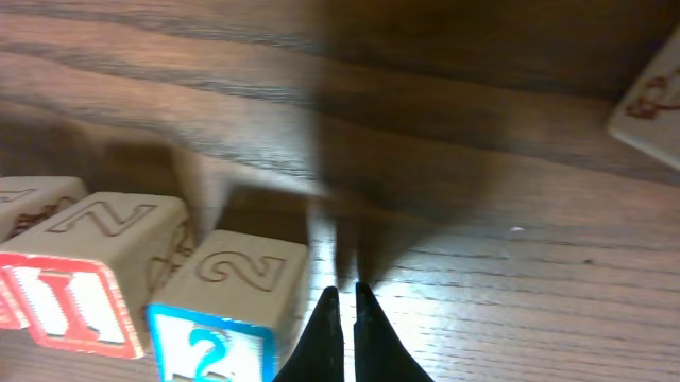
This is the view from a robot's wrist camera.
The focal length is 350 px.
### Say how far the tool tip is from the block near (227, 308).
3.2 centimeters

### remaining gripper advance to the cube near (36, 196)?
0.7 centimeters

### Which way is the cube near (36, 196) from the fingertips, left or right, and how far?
7.8 centimeters to the left

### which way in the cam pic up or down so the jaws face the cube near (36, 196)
up

